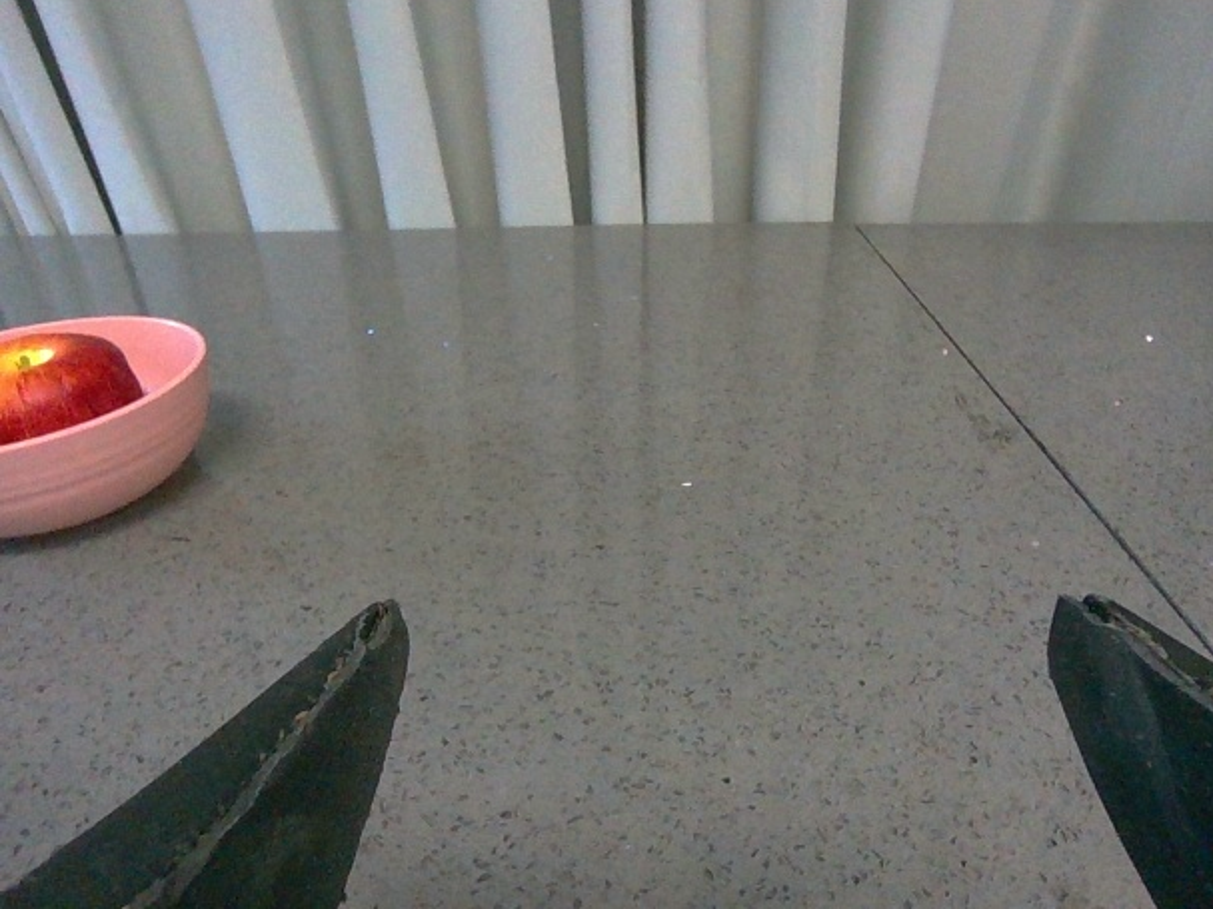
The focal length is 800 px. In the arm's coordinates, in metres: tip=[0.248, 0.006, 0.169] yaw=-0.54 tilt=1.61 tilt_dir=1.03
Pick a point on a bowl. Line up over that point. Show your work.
Bowl: at (90, 460)
Where the gripper would land: below the picture
Gap right in the picture ~ -0.213 m
Gap up in the picture ~ 0.174 m
Picture right, in the arm's axes = (cos(yaw), sin(yaw)) = (cos(-0.54), sin(-0.54)) = (0.858, -0.514)
Picture up, in the arm's axes = (-sin(yaw), cos(yaw)) = (0.514, 0.858)
Move = gap right * picture right + gap up * picture up = -0.213 * (0.858, -0.514) + 0.174 * (0.514, 0.858) = (-0.093, 0.259) m
Goal = tip + move = (0.248, 0.006) + (-0.093, 0.259) = (0.155, 0.265) m
Distance to move = sqrt((-0.093)**2 + 0.259**2) = 0.275 m
Lined up already (within 0.02 m)? 0.275 >= 0.02, so no
